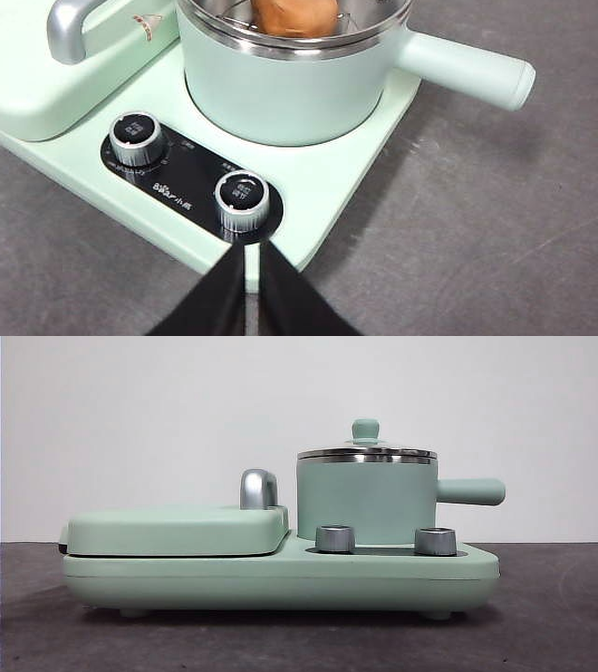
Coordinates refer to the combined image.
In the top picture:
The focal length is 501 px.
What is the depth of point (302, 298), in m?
0.091
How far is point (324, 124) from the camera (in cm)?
33.8
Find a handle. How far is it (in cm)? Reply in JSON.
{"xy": [464, 69], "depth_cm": 31.5}
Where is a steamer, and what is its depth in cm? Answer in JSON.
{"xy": [275, 88], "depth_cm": 30.6}
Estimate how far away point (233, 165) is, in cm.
33.5
